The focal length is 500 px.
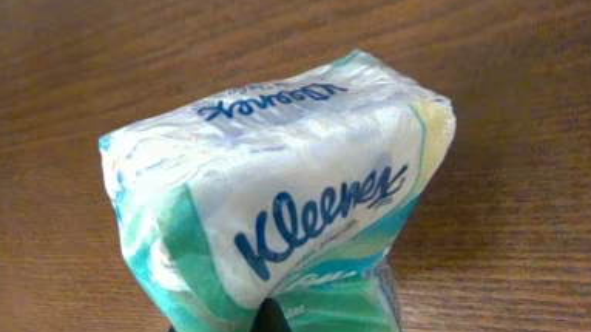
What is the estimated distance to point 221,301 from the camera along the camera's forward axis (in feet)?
0.23

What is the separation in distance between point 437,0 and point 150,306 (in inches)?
5.59

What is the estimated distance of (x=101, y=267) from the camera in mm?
200

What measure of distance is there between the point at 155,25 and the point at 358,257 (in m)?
0.13

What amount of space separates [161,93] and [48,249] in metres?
0.10

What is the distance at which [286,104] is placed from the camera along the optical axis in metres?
0.08

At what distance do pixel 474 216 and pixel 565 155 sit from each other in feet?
0.08

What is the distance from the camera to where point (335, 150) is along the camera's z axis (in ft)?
0.25

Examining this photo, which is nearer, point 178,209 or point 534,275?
point 178,209

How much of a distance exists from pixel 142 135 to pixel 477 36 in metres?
0.09

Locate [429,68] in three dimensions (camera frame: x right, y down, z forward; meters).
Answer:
(0.034, -0.025, 0.132)

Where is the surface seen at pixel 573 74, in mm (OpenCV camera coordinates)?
(60, -20, 116)

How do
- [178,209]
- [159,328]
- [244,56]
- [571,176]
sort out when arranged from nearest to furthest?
[178,209], [571,176], [244,56], [159,328]

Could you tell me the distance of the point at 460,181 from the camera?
0.13 meters

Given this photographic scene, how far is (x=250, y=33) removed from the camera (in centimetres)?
15.9

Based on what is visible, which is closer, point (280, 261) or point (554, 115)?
point (280, 261)

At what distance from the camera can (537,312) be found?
0.398 ft

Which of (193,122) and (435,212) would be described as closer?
(193,122)

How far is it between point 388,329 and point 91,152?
144mm

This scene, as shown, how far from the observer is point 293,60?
152mm

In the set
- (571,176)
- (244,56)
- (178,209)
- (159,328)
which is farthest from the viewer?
(159,328)

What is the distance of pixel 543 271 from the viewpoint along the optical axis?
121 millimetres

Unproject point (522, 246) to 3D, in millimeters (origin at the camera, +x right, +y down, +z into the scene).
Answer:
(52, 18, 123)
